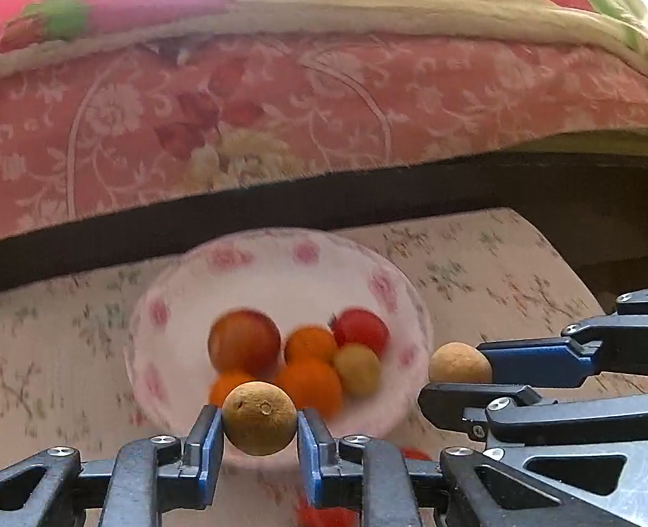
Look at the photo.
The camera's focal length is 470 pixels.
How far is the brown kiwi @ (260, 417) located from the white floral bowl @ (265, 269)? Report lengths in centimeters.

20.4

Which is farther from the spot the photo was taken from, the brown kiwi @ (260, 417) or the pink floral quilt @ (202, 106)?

pink floral quilt

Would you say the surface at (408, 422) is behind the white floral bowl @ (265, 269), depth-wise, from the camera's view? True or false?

False

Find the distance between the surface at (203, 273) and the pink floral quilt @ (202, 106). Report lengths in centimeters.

12.1

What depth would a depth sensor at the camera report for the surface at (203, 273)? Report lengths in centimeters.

31.6

